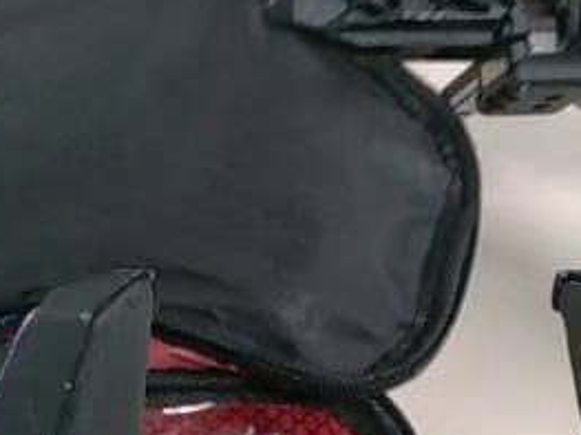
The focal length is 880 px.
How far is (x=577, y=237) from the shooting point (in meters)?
0.382

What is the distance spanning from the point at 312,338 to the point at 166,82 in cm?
10.8

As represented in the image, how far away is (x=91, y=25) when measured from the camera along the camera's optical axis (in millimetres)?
309

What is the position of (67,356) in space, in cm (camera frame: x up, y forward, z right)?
(-1.2, 7.4, -1.9)

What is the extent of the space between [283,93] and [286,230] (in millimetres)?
56

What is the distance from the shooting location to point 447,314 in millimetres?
268

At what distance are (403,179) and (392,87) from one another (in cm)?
4.1

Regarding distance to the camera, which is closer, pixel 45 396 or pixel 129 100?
pixel 45 396

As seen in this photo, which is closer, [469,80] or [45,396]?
[45,396]

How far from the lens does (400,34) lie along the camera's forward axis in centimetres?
31.8

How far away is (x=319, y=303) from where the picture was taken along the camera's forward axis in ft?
0.871

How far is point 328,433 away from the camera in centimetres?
24.7

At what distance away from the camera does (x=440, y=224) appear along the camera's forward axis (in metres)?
0.294

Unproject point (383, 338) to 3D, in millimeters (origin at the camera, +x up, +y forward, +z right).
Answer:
(-37, 258, 27)

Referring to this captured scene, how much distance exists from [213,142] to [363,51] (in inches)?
2.75

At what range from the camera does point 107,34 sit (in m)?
0.309

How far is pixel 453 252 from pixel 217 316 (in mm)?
84

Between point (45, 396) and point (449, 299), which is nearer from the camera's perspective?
point (45, 396)

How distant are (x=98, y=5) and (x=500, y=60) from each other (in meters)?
0.147

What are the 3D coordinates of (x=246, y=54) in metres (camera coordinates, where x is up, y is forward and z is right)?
(0.058, 0.311, -0.016)

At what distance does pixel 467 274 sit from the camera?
0.931ft
